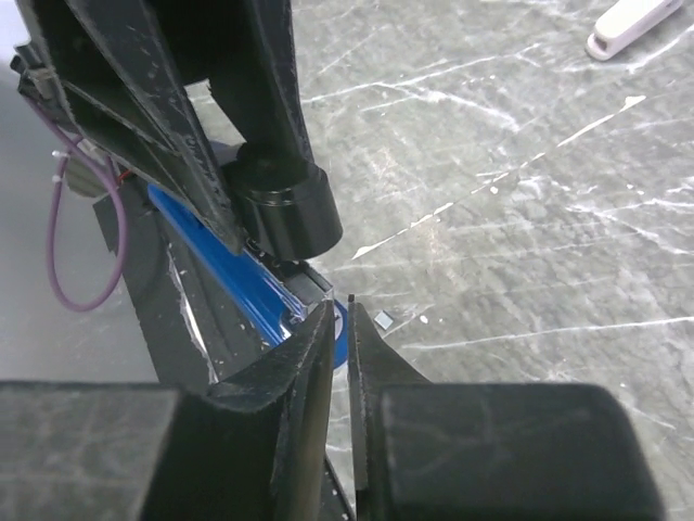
How far away does the surface at (647, 118) sit from the point where this was shot?

About 40.4cm from the camera.

How far is the surface at (280, 483) away from the surface at (155, 294)?

Straight line: 41.6cm.

delta depth the surface at (363, 294) vs the surface at (275, 246)?

I'd say 26.3cm.

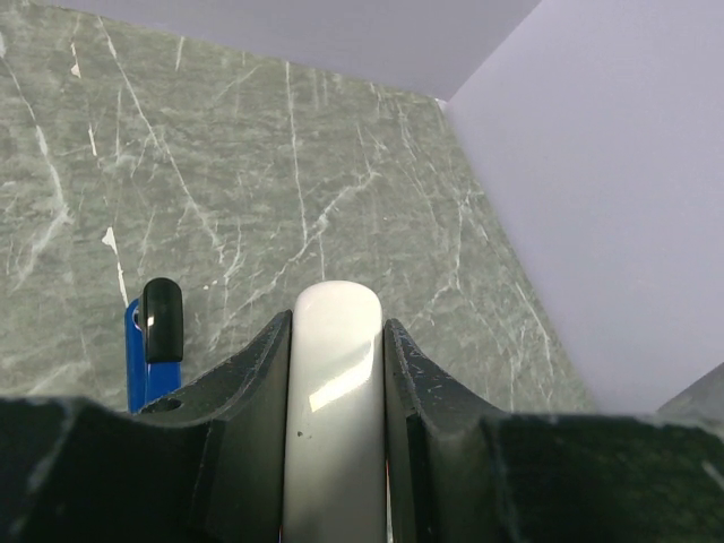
How far away does the surface at (206, 356) sit from the point where this was shot?

About 38.2cm from the camera.

How far is the surface at (344, 172) away from the surface at (83, 91)?

Straight line: 30.4cm.

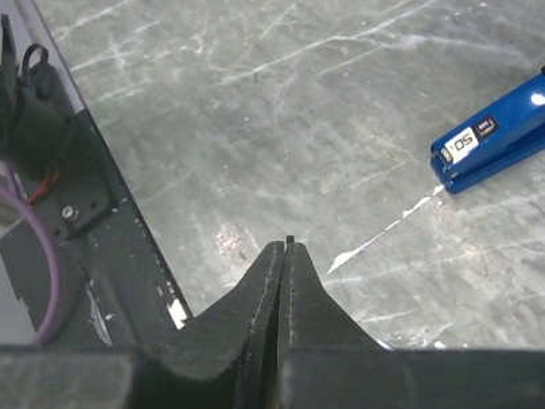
How far away does the surface at (15, 117) sit from the point where this was shot?

About 42.9cm from the camera.

How far is the surface at (15, 117) away from the surface at (429, 135)?

Straight line: 32.3cm.

